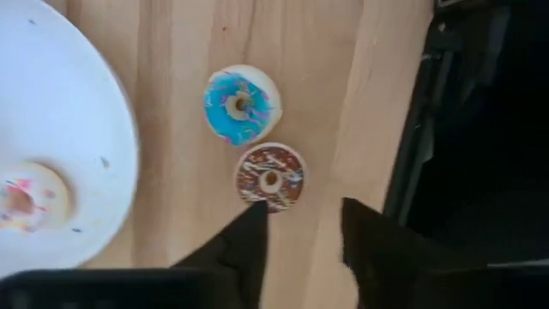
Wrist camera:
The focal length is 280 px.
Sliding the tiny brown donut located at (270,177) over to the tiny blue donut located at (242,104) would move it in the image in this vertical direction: up.
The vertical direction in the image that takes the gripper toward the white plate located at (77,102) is up.
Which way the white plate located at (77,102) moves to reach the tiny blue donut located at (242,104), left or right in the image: right.
